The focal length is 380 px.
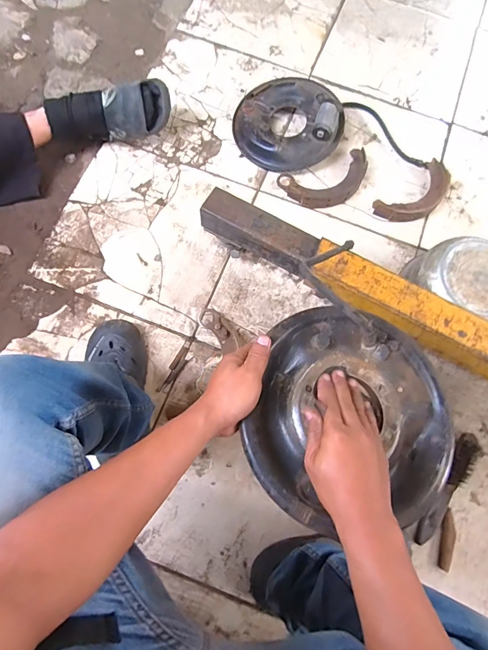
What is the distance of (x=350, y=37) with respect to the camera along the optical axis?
1058 mm

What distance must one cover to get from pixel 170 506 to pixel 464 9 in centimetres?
154.1

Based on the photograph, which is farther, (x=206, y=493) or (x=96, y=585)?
(x=206, y=493)

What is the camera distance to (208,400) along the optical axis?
0.407m

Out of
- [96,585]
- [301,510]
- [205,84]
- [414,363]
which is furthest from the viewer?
[205,84]

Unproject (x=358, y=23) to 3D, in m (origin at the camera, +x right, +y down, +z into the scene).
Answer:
(0.327, -0.862, 1.077)

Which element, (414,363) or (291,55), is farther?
(291,55)

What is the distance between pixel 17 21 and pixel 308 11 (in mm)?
808

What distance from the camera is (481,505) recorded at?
728mm

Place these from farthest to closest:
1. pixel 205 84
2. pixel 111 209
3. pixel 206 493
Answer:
pixel 205 84
pixel 111 209
pixel 206 493

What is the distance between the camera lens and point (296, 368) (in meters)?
0.481

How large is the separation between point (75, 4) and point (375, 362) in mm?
1278

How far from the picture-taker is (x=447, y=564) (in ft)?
2.250

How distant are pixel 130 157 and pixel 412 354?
2.626 ft

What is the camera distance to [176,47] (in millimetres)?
1028

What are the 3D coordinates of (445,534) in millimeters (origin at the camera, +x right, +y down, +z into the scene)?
(374, 388, 698)

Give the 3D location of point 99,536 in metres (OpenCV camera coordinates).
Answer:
(-0.115, 0.169, 0.300)

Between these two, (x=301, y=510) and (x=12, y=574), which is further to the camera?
(x=301, y=510)

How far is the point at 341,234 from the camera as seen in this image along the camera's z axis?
895 mm

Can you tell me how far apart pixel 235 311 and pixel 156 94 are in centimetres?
52.2

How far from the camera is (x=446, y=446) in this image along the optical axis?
461mm

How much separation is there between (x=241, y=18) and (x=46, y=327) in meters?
1.002

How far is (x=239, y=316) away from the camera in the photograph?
81.6 centimetres
